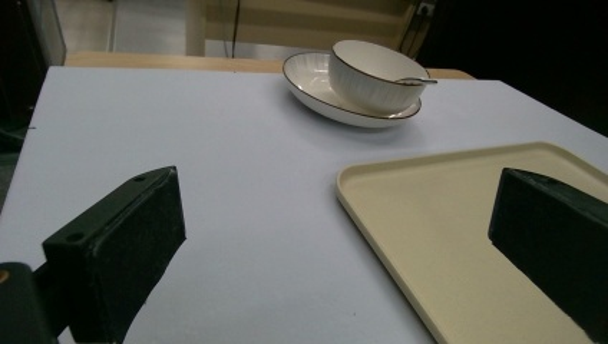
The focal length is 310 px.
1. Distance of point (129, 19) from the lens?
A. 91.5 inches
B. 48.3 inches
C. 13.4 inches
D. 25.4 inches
A
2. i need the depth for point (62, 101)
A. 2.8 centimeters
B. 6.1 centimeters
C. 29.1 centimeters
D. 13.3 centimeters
C
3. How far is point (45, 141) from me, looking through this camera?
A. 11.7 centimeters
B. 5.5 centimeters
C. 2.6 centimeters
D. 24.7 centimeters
D
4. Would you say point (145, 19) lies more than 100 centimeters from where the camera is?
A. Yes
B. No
A
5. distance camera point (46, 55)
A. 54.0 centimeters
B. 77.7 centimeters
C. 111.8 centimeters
C
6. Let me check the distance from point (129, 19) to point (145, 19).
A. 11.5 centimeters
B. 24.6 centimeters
A
